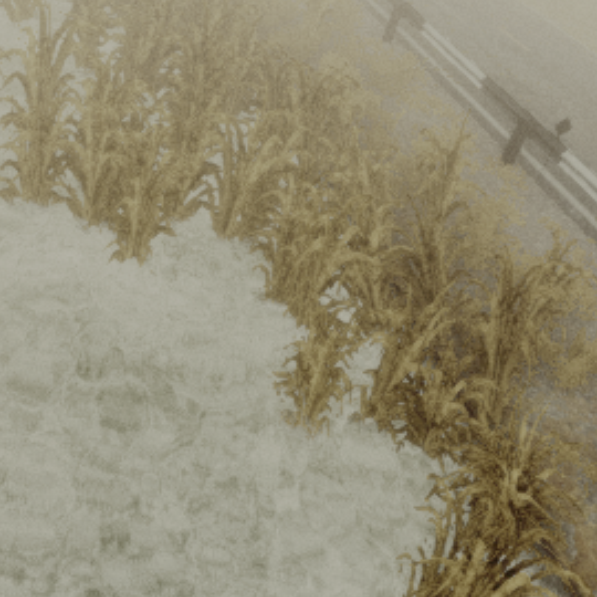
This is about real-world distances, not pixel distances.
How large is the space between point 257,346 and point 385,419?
184 centimetres

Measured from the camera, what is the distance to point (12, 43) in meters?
10.7

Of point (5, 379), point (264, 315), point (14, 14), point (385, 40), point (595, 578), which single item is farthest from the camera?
point (385, 40)

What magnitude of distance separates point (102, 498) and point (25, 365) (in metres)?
1.42

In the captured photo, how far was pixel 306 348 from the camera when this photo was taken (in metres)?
6.37

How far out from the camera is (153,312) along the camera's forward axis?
24.2 ft

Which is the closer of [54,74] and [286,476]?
[286,476]

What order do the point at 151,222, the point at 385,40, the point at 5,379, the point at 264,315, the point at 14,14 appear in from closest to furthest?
the point at 5,379 → the point at 151,222 → the point at 264,315 → the point at 14,14 → the point at 385,40

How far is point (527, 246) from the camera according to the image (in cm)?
927

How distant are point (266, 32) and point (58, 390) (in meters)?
8.87

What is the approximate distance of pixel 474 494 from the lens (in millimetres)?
5619

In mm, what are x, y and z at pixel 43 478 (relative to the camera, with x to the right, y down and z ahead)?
(-1837, 1243, 5867)

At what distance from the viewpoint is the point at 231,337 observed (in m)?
7.39

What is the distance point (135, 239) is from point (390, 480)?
331 centimetres

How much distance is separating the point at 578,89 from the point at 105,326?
12.1m

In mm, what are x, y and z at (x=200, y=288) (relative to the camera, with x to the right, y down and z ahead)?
(-1006, -164, 7785)

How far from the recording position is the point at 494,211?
875 cm

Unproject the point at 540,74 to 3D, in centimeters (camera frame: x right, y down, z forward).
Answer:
(547, -502, 1484)

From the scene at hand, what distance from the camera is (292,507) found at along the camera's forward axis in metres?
6.20

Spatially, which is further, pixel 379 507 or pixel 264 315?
pixel 264 315

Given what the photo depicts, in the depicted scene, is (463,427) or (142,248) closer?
(463,427)

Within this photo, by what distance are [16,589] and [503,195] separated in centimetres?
767

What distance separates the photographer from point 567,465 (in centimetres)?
656
